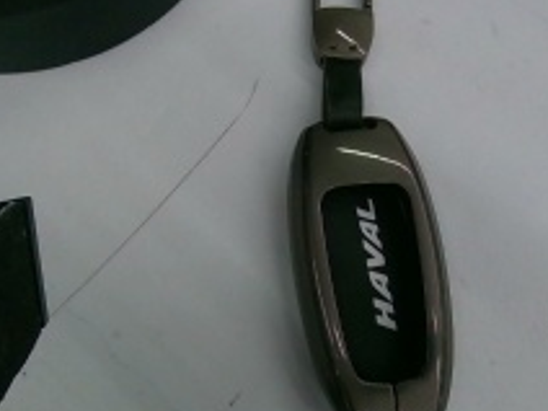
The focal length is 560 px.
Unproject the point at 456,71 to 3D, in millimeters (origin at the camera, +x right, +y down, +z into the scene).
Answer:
(61, -46, 193)

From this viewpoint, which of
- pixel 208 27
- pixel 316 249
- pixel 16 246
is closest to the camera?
pixel 16 246

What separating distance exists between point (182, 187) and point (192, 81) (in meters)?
0.038

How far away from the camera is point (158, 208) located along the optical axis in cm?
17.1

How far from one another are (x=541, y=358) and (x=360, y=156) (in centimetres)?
7.7

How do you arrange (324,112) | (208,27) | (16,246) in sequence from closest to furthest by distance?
(16,246), (324,112), (208,27)

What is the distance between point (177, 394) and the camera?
0.507 feet

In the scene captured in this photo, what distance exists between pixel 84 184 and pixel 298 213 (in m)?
0.068

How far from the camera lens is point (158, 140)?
0.178 m

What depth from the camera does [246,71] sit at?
0.619 ft

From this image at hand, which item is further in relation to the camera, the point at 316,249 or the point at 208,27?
the point at 208,27

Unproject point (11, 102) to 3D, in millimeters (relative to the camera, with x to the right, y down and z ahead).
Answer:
(-87, -34, 180)

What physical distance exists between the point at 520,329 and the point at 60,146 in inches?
5.90

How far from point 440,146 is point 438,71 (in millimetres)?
28

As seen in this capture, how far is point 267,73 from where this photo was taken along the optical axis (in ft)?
0.618

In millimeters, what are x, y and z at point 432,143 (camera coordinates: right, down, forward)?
(51, -20, 184)

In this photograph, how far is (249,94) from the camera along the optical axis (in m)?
0.186

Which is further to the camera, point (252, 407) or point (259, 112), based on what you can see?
point (259, 112)

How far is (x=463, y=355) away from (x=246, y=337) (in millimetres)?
62

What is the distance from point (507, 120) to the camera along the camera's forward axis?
0.188 m

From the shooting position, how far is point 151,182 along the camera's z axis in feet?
0.570

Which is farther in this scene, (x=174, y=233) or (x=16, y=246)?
(x=174, y=233)

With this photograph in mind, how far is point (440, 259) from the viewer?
154 mm
